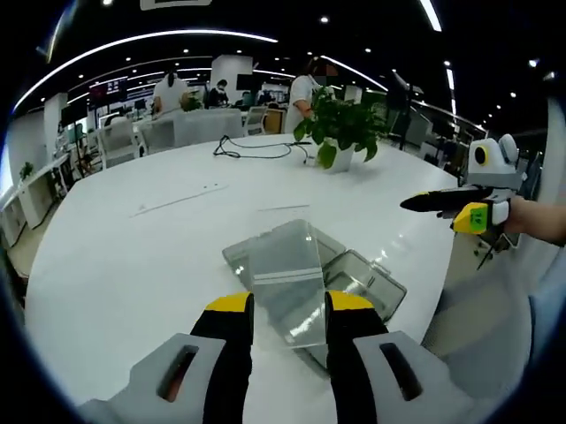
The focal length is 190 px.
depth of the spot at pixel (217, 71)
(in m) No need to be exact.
3.88
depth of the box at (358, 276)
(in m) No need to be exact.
0.27
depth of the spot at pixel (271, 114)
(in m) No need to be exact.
3.84
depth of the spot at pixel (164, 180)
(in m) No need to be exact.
0.52
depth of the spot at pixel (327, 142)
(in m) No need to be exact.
0.62
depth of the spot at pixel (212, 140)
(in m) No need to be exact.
1.03
